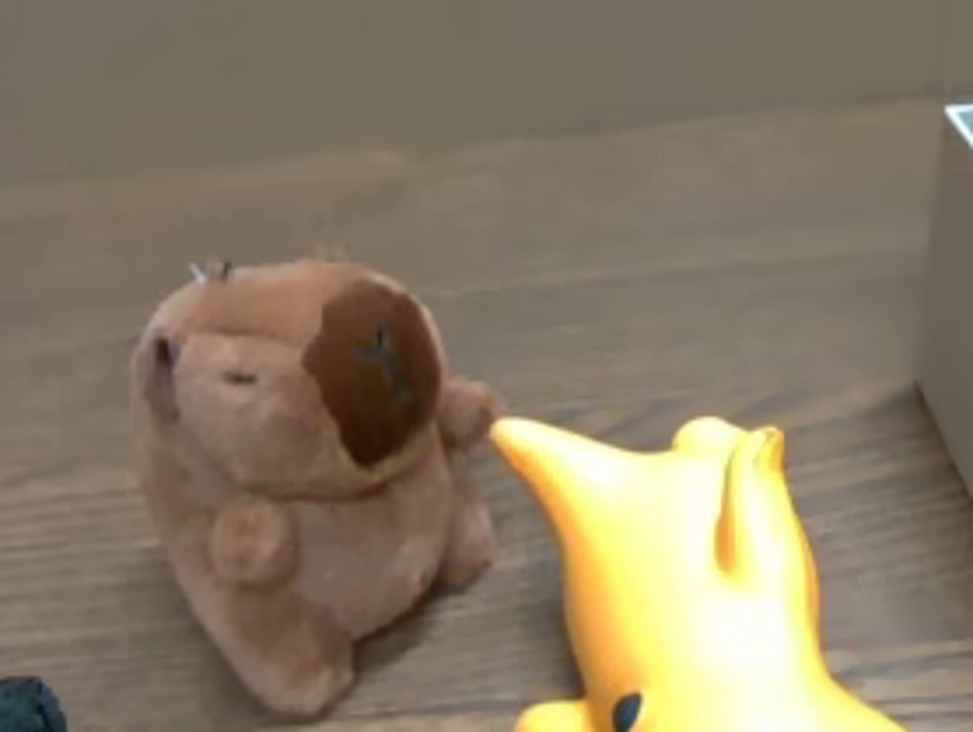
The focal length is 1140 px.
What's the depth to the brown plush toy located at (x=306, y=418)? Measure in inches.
Roughly 10.1 inches from the viewpoint.
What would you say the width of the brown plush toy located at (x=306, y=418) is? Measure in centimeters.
Roughly 8.7 centimeters.
